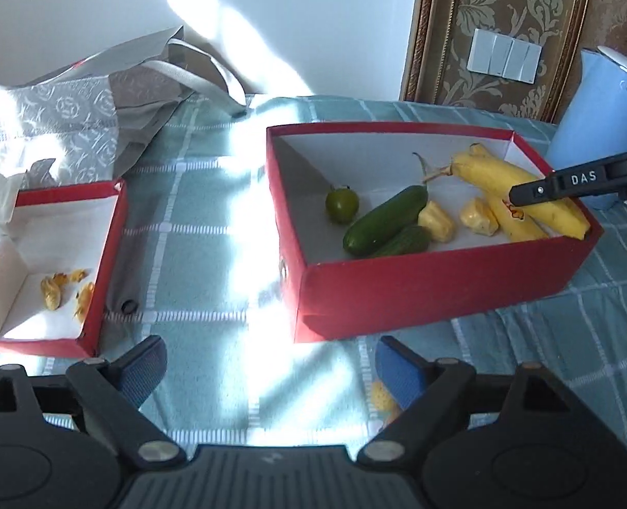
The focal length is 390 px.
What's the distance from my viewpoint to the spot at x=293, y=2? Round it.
60 cm.

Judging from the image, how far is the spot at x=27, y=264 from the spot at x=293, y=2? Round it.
62 cm or so.

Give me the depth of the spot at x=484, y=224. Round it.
The depth is 39 cm.

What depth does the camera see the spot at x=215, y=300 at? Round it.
I'd say 32 cm.

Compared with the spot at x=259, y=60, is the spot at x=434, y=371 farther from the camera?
no

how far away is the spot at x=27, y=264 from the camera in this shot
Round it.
Estimated at 32 cm.

